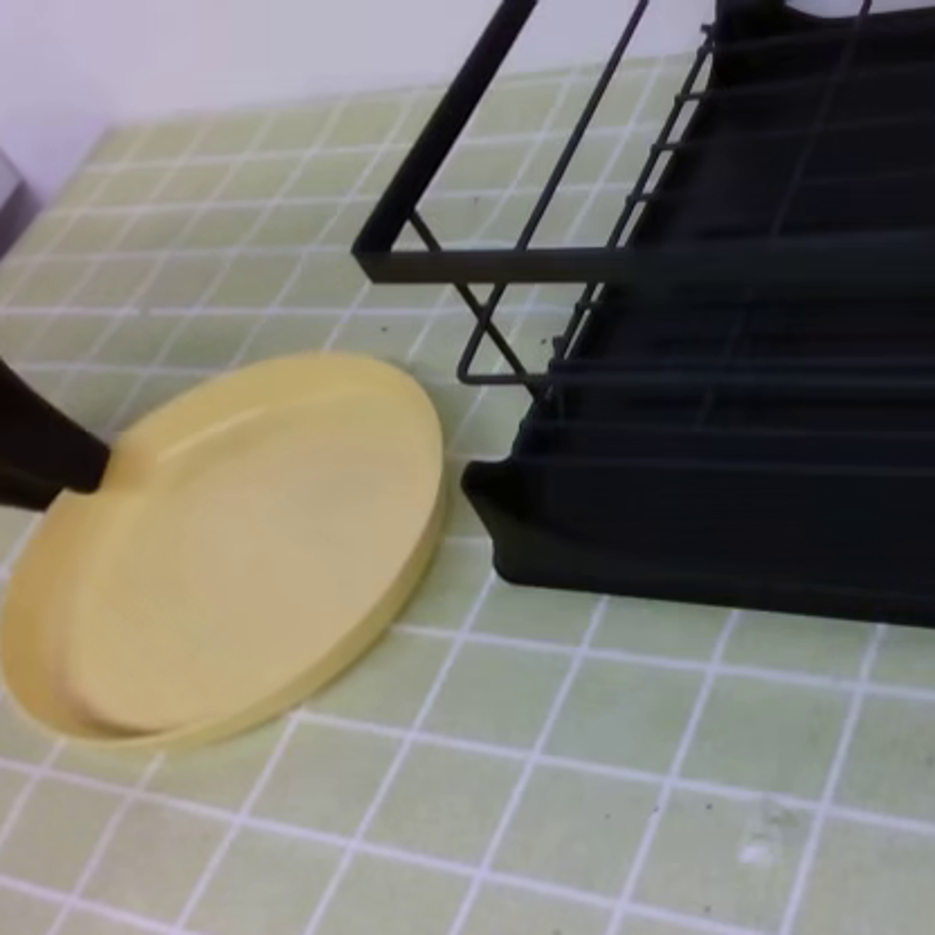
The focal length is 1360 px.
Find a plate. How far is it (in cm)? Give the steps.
Pixel: (259, 533)
Opposite edges: (56, 729), (407, 377)
Apparent size = √((407 - 56)² + (729 - 377)²) = 497 px
Real size ≈ 18.4 cm
Depth = focal length × real size / apparent size = 1360 × 18.4 / 497 = 50.4 cm
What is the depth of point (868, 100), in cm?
55.4
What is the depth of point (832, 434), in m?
0.447
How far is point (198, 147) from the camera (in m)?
0.761
